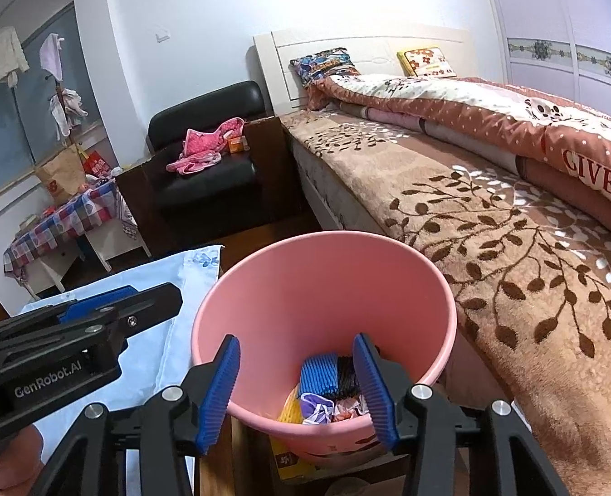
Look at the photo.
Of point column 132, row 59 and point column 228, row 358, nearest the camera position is point column 228, row 358.
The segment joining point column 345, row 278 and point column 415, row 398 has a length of 9.7 inches.
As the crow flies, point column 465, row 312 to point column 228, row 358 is 8.8 inches.
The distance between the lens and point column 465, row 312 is 8.9 inches.
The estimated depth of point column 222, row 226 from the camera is 55.8 inches.
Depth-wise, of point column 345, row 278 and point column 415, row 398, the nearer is point column 415, row 398.
